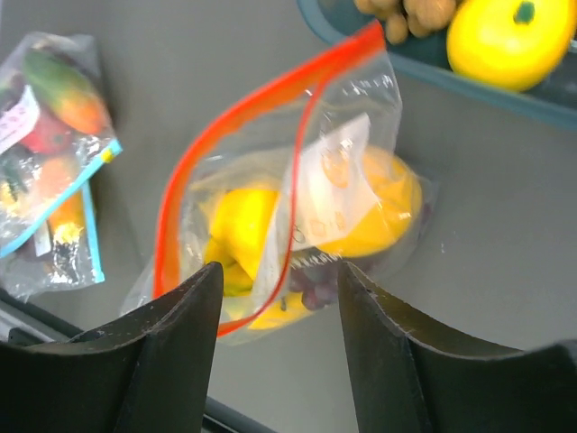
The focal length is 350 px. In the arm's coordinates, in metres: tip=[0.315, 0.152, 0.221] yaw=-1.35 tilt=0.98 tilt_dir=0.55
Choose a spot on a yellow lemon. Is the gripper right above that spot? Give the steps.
Yellow lemon: pixel (391, 179)
Going straight down, the gripper lands at: (338, 255)
Error right in the picture ≈ 0.032 m
Error up in the picture ≈ 0.048 m
Picture right, in the arm's axes = (cos(yaw), sin(yaw)) = (cos(-1.35), sin(-1.35)) = (0.219, -0.976)
Picture up, in the arm's axes = (-sin(yaw), cos(yaw)) = (0.976, 0.219)
Move = error right × picture right + error up × picture up = 0.032 × (0.219, -0.976) + 0.048 × (0.976, 0.219) = (0.054, -0.021) m
Goal = tip + move = (0.315, 0.152) + (0.054, -0.021) = (0.369, 0.131) m
Distance to move = √(0.054² + (-0.021)²) = 0.058 m
Lined up (within 0.02 m)? 0.058 ≥ 0.02, so no
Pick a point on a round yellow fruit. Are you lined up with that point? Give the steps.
Round yellow fruit: pixel (506, 44)
Going straight down, the gripper lands at: (338, 255)
Error right in the picture ≈ 0.101 m
Error up in the picture ≈ 0.138 m
Picture right, in the arm's axes = (cos(yaw), sin(yaw)) = (cos(-1.35), sin(-1.35)) = (0.219, -0.976)
Picture up, in the arm's axes = (-sin(yaw), cos(yaw)) = (0.976, 0.219)
Move = error right × picture right + error up × picture up = 0.101 × (0.219, -0.976) + 0.138 × (0.976, 0.219) = (0.157, -0.068) m
Goal = tip + move = (0.315, 0.152) + (0.157, -0.068) = (0.472, 0.084) m
Distance to move = √(0.157² + (-0.068)²) = 0.171 m
Lined up (within 0.02 m)? 0.171 ≥ 0.02, so no
